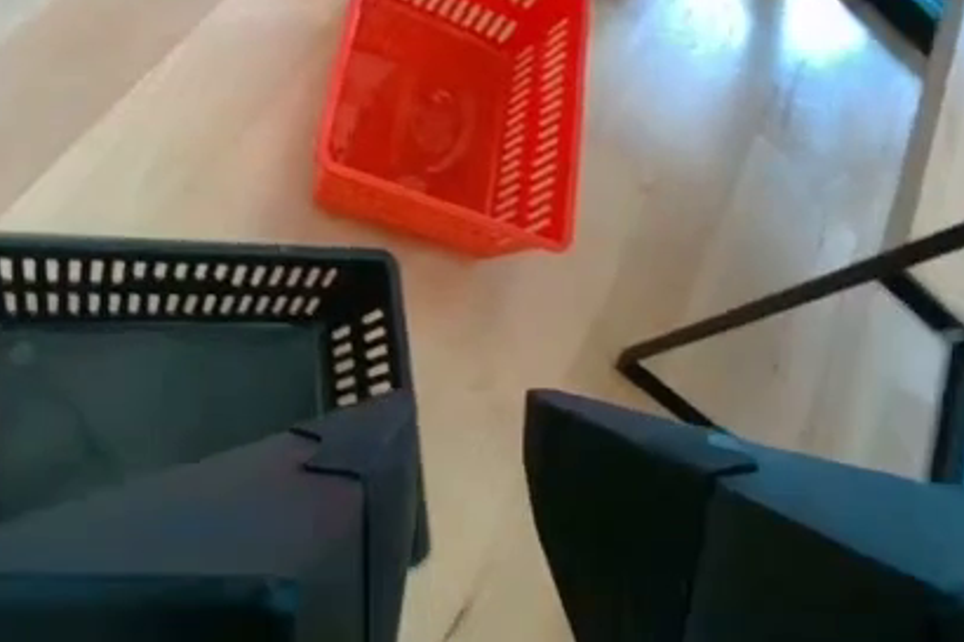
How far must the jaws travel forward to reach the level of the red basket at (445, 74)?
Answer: 31.8 cm
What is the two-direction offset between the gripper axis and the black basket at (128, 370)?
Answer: 11.3 cm to the left and 7.4 cm down
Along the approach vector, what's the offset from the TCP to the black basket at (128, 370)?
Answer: 16.7 cm
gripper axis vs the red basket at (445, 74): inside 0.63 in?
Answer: No
